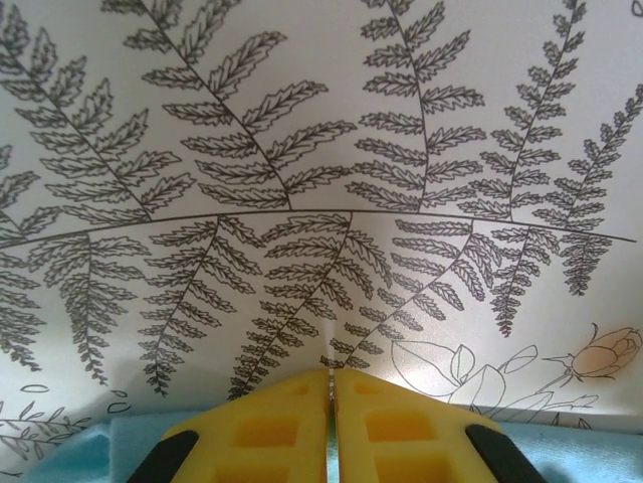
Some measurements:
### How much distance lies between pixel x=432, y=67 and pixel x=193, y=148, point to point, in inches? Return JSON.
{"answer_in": 1.6}

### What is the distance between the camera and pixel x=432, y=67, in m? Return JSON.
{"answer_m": 0.065}

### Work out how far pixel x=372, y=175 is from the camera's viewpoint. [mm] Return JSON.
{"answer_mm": 71}

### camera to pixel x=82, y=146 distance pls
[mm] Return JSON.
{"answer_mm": 62}

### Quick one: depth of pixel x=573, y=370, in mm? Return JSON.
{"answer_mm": 103}

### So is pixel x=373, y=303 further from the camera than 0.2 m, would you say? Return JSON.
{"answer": false}

